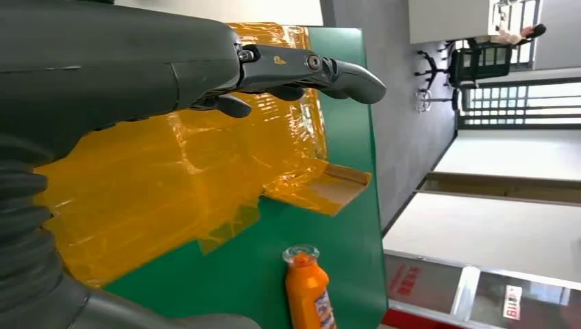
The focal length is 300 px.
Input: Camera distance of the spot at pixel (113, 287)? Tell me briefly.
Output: Approximately 11.1 in.
